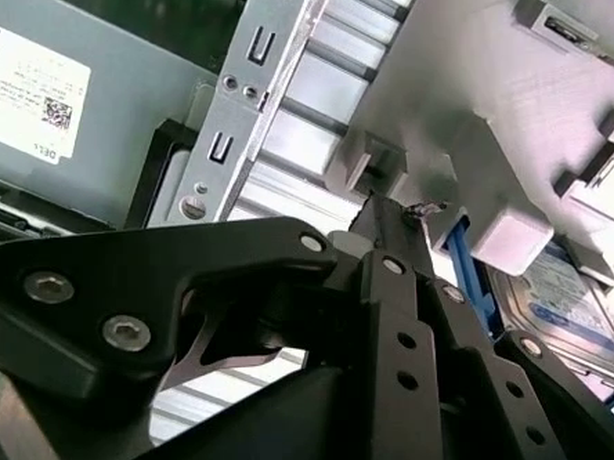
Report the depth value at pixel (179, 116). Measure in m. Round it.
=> About 0.20 m.
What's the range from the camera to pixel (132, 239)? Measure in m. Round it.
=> About 0.09 m.
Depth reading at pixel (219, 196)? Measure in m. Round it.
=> About 0.20 m.
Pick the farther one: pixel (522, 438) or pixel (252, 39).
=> Pixel (252, 39).
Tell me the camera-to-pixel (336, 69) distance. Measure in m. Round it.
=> About 0.34 m.
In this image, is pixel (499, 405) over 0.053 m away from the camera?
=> Yep.
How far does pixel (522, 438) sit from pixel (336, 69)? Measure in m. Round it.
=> About 0.30 m.
